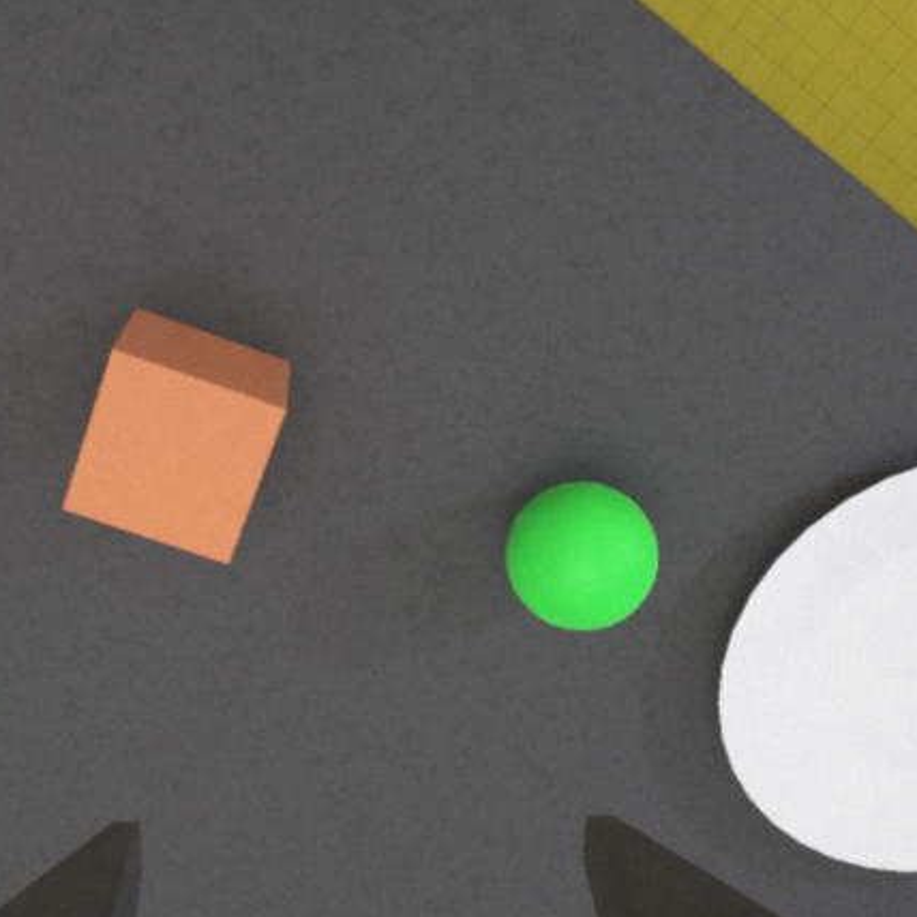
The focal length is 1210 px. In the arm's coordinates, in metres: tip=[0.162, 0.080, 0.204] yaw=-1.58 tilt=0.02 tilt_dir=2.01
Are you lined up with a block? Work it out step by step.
Block: pixel (178, 436)
Where the gripper would land: (332, 341)
Error right in the picture ≈ -0.053 m
Error up in the picture ≈ -0.017 m
Picture right, in the arm's axes = (cos(yaw), sin(yaw)) = (cos(-1.58), sin(-1.58)) = (-0.009, -1.000)
Picture up, in the arm's axes = (-sin(yaw), cos(yaw)) = (1.000, -0.009)
Move = error right × picture right + error up × picture up = -0.053 × (-0.009, -1.000) + (-0.017) × (1.000, -0.009) = (-0.017, 0.053) m
New position = tip + move = (0.162, 0.080) + (-0.017, 0.053) = (0.145, 0.133) m
Length of the move = √((-0.017)² + 0.053²) = 0.056 m
Lined up (within 0.02 m)? 0.056 ≥ 0.02, so no
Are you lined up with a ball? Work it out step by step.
Ball: pixel (581, 555)
Where the gripper would land: (332, 341)
Error right in the picture ≈ 0.090 m
Error up in the picture ≈ -0.066 m
Picture right, in the arm's axes = (cos(yaw), sin(yaw)) = (cos(-1.58), sin(-1.58)) = (-0.009, -1.000)
Picture up, in the arm's axes = (-sin(yaw), cos(yaw)) = (1.000, -0.009)
Move = error right × picture right + error up × picture up = 0.090 × (-0.009, -1.000) + (-0.066) × (1.000, -0.009) = (-0.067, -0.089) m
New position = tip + move = (0.162, 0.080) + (-0.067, -0.089) = (0.095, -0.009) m
Length of the move = √((-0.067)² + (-0.089)²) = 0.111 m
Lined up (within 0.02 m)? 0.111 ≥ 0.02, so no
